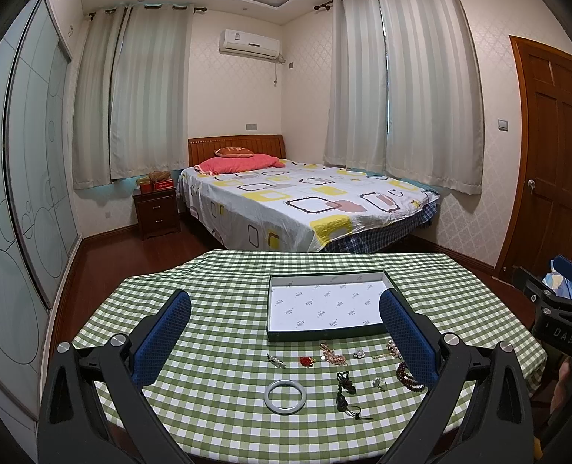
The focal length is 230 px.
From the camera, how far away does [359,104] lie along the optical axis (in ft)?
6.307

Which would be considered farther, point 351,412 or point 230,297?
point 230,297

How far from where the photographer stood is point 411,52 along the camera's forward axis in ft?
4.262

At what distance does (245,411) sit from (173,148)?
2524mm

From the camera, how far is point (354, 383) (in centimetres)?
32.6

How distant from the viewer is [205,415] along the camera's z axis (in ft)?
0.858

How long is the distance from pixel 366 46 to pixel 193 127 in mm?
2141

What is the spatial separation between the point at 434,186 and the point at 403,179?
294 mm

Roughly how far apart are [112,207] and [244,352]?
2471 millimetres

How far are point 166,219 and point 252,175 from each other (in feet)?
3.302

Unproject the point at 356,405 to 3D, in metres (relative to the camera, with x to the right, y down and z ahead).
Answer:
(0.117, 0.287, 0.283)

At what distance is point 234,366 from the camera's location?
0.369 metres

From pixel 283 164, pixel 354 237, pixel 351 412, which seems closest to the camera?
pixel 351 412

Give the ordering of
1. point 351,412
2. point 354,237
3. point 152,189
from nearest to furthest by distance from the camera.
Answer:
point 351,412
point 354,237
point 152,189

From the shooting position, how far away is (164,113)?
6.440 feet

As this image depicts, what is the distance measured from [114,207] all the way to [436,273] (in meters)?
2.788

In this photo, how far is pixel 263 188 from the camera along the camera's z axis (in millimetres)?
1432

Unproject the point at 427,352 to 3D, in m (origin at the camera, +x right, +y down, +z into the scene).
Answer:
(0.052, 0.045, 0.064)

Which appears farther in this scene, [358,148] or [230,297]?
[358,148]

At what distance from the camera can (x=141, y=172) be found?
2.006 metres

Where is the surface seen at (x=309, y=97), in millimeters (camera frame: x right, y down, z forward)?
(295, -1704, 2539)

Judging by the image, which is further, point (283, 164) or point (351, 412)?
point (283, 164)

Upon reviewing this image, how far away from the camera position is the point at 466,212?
1450 millimetres
